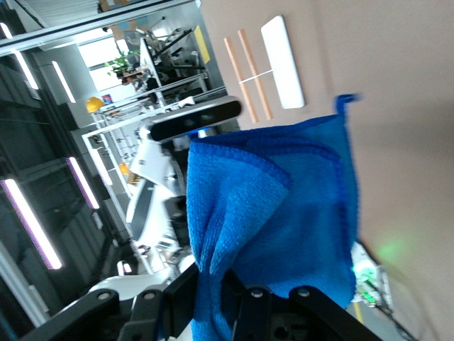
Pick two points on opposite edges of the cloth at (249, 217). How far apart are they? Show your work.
Actual size ≈ 9.4 cm
Edges: (187, 217), (357, 217)
Size in the image = 357 - 187 = 170 px
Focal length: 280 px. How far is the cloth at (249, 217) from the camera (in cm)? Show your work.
Depth = focal length · actual size / size in the image = 280 · 9.4 / 170 = 15.5 cm
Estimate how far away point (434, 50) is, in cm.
40.2
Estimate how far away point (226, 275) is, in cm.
13.3
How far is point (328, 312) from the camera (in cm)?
9.0
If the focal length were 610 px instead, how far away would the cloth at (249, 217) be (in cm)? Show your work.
Depth = focal length · actual size / size in the image = 610 · 9.4 / 170 = 33.7 cm
